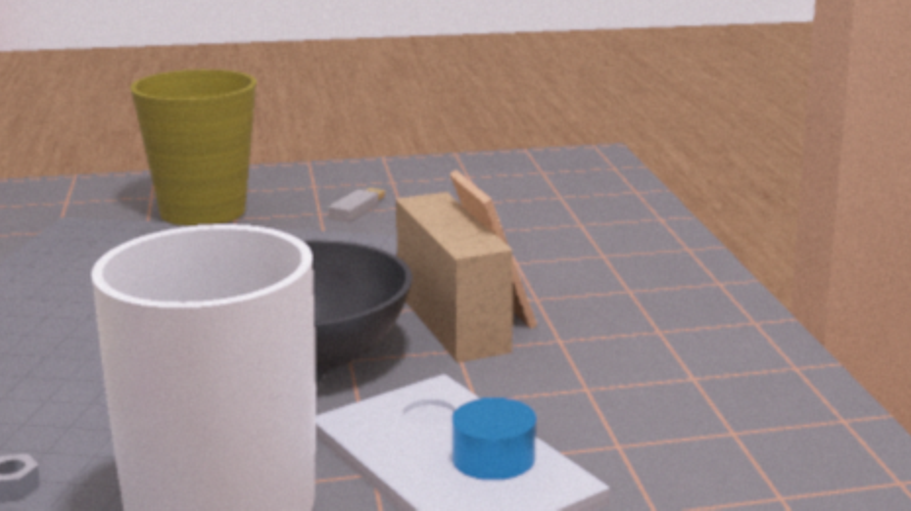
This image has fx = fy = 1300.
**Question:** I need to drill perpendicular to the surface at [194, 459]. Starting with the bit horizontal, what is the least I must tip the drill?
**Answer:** around 2°

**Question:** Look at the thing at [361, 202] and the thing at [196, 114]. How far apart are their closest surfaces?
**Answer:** around 5.4 cm

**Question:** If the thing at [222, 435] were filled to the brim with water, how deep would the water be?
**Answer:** around 10.0 cm

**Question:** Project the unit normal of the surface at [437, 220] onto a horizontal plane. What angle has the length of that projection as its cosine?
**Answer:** around 90°

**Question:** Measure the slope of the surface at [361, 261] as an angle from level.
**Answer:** around 73°

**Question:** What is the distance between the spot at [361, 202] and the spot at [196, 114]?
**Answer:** around 12.2 cm

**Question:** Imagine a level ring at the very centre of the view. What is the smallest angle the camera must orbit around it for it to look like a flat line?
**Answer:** around 22°

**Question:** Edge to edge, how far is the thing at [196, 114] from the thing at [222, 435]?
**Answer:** around 24.2 cm

